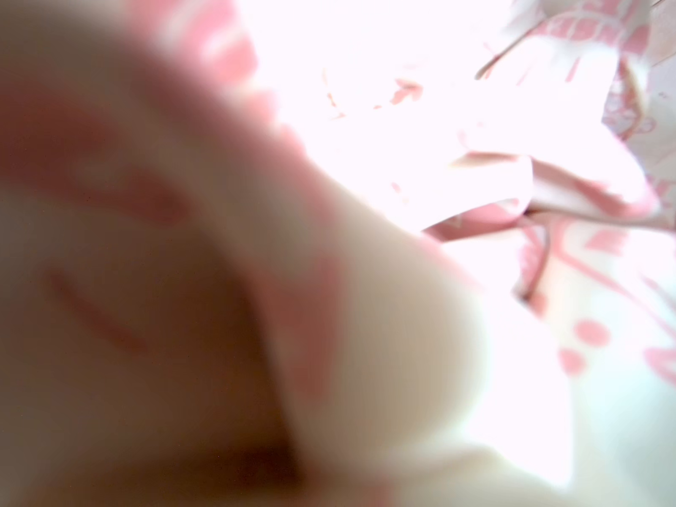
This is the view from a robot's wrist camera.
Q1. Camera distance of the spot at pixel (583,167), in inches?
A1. 3.4in, roughly.

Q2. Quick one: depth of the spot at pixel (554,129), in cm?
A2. Roughly 8.7cm from the viewpoint.

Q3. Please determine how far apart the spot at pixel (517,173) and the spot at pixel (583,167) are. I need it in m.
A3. Just about 0.019m.

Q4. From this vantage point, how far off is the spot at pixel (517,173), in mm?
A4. Maybe 86mm.

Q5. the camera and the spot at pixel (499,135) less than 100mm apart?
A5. yes

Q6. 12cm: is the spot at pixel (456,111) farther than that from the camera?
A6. no

